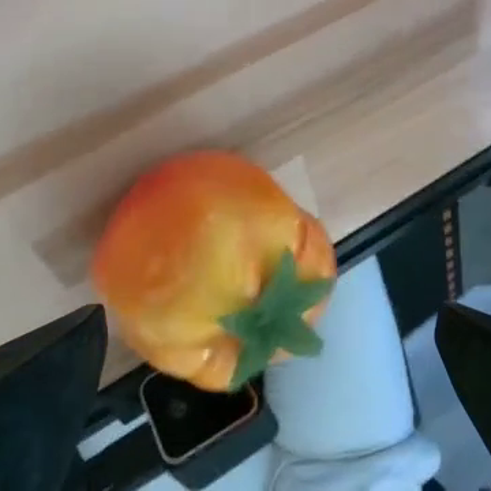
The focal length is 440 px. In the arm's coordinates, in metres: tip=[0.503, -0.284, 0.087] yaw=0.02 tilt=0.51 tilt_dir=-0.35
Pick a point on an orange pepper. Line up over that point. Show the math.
Orange pepper: pixel (194, 266)
Spot straight below the gripper: (239, 290)
Gap right in the picture ≈ -0.011 m
Gap up in the picture ≈ 0.008 m
Picture right, in the arm's axes = (cos(yaw), sin(yaw)) = (cos(0.02), sin(0.02)) = (1.000, 0.020)
Picture up, in the arm's axes = (-sin(yaw), cos(yaw)) = (-0.020, 1.000)
Move = gap right × picture right + gap up × picture up = -0.011 × (1.000, 0.020) + 0.008 × (-0.020, 1.000) = (-0.011, 0.008) m
Goal = tip + move = (0.503, -0.284) + (-0.011, 0.008) = (0.492, -0.276) m
Distance to move = √((-0.011)² + 0.008²) = 0.014 m
Already lined up (within 0.02 m)? 0.014 < 0.02, so yes
